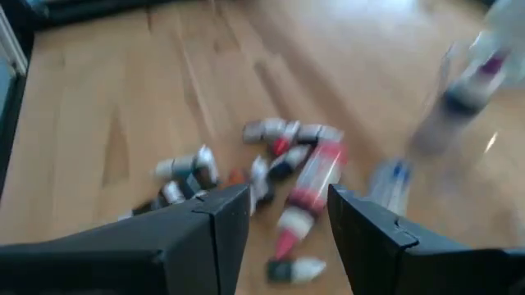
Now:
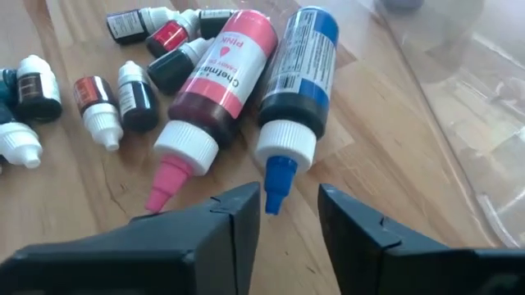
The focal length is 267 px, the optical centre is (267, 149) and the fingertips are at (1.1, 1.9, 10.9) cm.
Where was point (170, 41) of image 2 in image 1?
[281, 148]
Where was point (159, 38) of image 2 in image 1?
[275, 146]
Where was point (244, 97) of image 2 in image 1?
[326, 193]
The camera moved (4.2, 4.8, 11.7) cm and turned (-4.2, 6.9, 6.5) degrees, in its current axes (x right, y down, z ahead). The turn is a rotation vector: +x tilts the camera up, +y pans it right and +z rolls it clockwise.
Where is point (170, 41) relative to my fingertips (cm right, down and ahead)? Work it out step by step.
In image 1: (281, 148)
Lens distortion: small
With the camera's turn undone = (281, 148) rotated by (4.2, -6.9, -6.5) degrees = (248, 129)
Shift in y = 129 - 41 = 88 px
Pixels from centre = 129 - 149 = -20 px
Depth = (focal length × move down - pixels from centre × move ahead) / shift = (267 × 4.8 - (-20) × 11.7) / 88 = (1281.6 - (-234)) / 88 = 1515.6 / 88 = 17.2 cm
Right of the camera = (x - centre x) × depth / focal length = (170 - 267) × 17.2 / 267 = -6.2 cm
Down from the camera = (y - centre y) × depth / focal length = (41 - 149) × 17.2 / 267 = -7.0 cm
Offset = (right, down, depth) - fingertips = (-6.2, -7.0, 17.2) - (1.1, 1.9, 10.9) = (-7.3, -8.9, 6.3) cm
Between the fingers? no
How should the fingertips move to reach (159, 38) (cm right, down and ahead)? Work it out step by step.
In image 1: (275, 146)
Lens distortion: small
With the camera's turn undone = (275, 146) rotated by (4.2, -6.9, -6.5) degrees = (241, 127)
Shift in y = 127 - 38 = 89 px
Pixels from centre = 127 - 149 = -22 px
Depth = (focal length × move down - pixels from centre × move ahead) / shift = (267 × 4.8 - (-22) × 11.7) / 89 = (1281.6 - (-257.4)) / 89 = 1539 / 89 = 17.3 cm
Right of the camera = (x - centre x) × depth / focal length = (159 - 267) × 17.3 / 267 = -7.0 cm
Down from the camera = (y - centre y) × depth / focal length = (38 - 149) × 17.3 / 267 = -7.2 cm
Offset = (right, down, depth) - fingertips = (-7.0, -7.2, 17.3) - (1.1, 1.9, 10.9) = (-8.1, -9.1, 6.4) cm
Between the fingers? no
